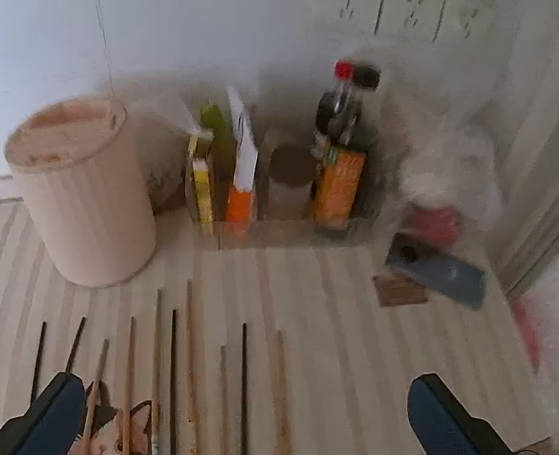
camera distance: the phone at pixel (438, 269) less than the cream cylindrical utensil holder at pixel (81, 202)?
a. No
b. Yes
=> a. No
